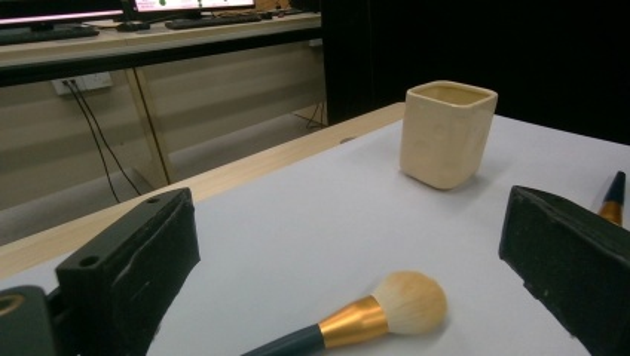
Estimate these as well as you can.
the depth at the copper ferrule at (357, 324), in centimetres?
Estimated at 22 cm.
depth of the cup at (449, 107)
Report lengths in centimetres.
Somewhere near 33 cm.
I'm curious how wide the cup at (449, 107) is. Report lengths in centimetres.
Around 10 cm across.
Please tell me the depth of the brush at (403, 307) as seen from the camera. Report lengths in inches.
I'd say 9 in.
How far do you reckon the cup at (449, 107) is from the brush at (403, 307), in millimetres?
The distance is about 213 mm.
